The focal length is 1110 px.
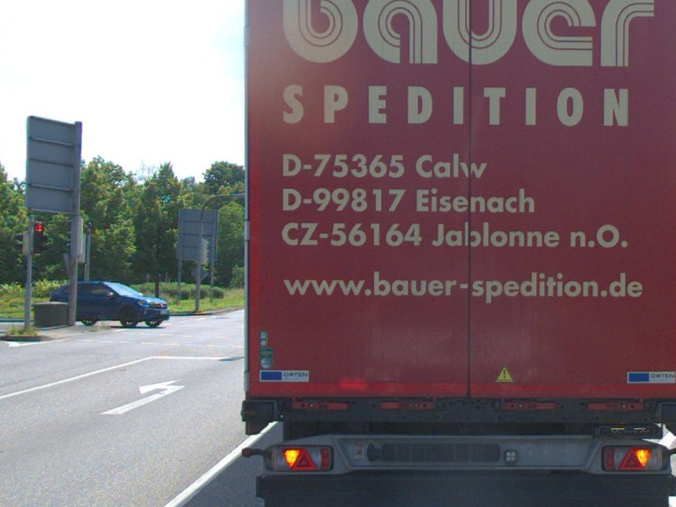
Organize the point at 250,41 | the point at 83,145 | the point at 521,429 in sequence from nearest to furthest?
the point at 250,41 → the point at 521,429 → the point at 83,145

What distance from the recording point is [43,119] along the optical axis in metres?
36.3

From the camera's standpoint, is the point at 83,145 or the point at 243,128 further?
the point at 83,145

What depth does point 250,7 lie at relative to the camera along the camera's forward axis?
609 cm

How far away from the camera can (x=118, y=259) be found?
250 feet

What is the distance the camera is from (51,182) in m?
36.7

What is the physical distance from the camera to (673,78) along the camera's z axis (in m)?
6.15

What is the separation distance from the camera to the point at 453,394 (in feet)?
20.9

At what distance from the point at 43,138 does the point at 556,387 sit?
106 ft

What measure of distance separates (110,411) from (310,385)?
8328mm

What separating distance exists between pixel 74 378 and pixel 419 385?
13.5 meters

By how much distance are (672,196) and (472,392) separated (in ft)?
5.10

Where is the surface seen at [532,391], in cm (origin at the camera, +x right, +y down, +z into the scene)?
(110, 74, 621)

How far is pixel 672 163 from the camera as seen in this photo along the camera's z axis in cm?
618

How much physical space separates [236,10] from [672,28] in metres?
2.45

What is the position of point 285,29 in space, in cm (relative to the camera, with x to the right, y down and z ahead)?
(-29, -119, 635)

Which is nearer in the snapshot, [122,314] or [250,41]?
[250,41]

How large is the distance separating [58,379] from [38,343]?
1157 cm

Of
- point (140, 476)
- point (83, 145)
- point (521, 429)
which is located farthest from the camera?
point (83, 145)

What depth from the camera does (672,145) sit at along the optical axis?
618 centimetres

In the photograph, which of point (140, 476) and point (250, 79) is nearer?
point (250, 79)

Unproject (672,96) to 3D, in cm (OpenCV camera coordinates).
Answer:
(190, -86, 621)

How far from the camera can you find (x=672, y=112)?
243 inches
